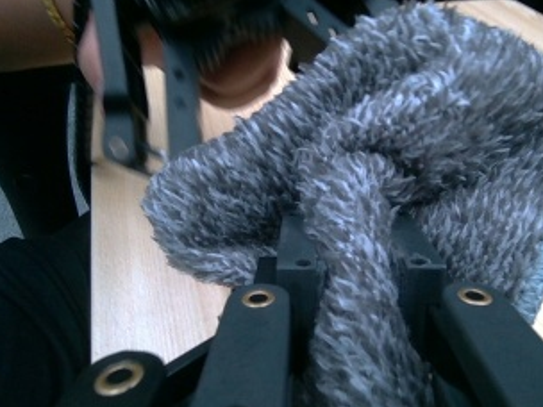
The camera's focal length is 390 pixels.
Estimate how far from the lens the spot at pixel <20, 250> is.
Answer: around 0.315 m
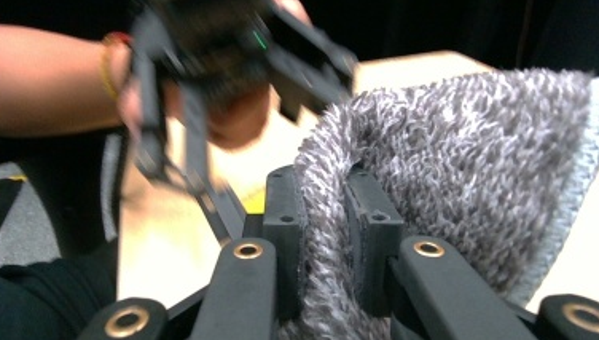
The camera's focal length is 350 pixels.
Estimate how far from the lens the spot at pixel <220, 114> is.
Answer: around 0.199 m
